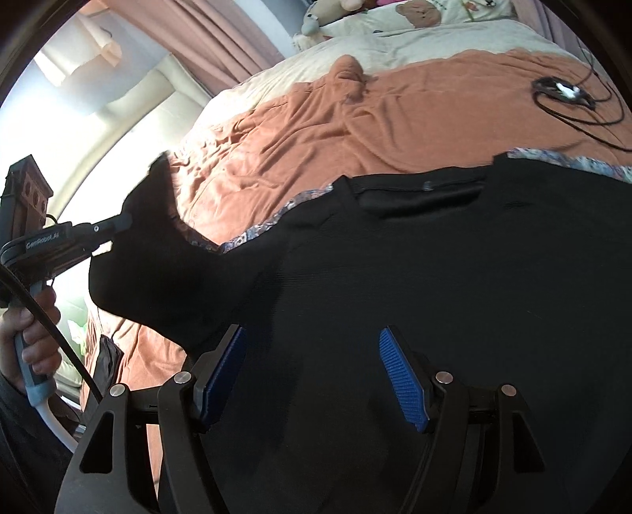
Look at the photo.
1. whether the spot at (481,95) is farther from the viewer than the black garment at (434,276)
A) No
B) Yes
B)
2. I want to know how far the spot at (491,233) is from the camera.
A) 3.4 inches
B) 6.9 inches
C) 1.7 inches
B)
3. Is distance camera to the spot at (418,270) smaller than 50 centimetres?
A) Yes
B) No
A)
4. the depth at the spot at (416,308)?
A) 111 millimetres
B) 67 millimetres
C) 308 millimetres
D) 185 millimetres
D)
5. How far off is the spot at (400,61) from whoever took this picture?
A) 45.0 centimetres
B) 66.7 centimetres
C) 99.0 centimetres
A)
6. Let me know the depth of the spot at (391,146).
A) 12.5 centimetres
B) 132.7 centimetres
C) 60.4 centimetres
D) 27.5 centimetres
D)
